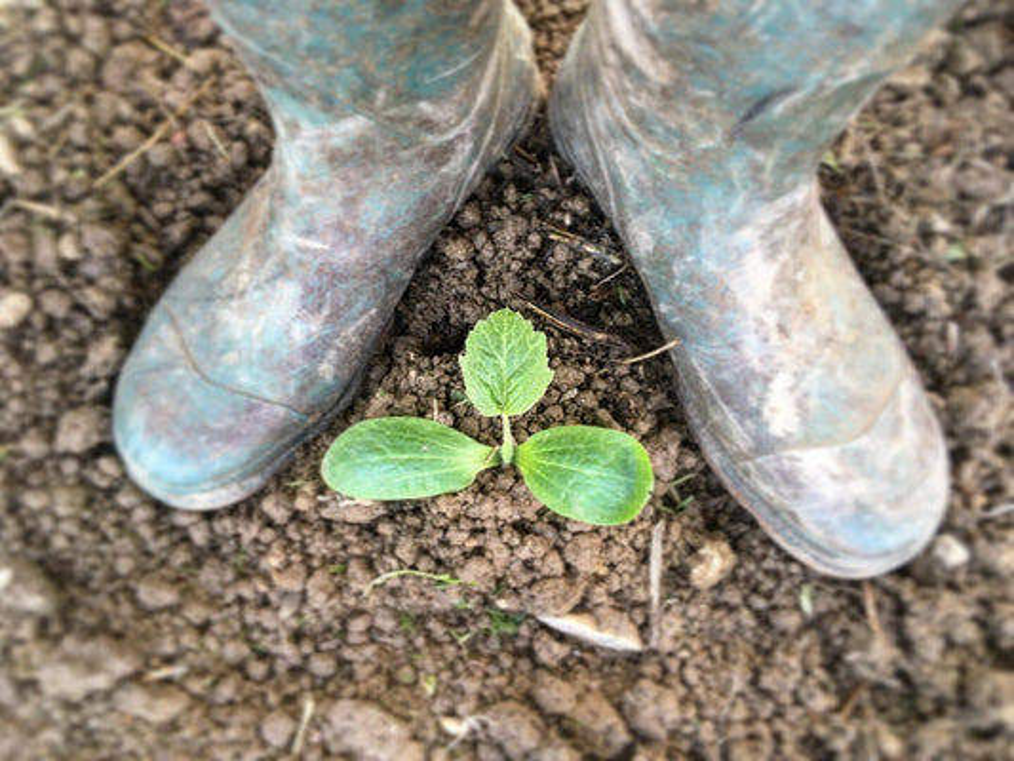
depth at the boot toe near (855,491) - 27 inches.
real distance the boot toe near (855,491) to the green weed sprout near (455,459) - 8 inches.
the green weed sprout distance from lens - 26 inches.
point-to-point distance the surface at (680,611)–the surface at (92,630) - 13 inches.
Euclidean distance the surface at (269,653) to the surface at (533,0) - 16 inches.
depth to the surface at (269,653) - 30 inches.
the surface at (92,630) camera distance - 30 inches.
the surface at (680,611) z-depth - 29 inches.
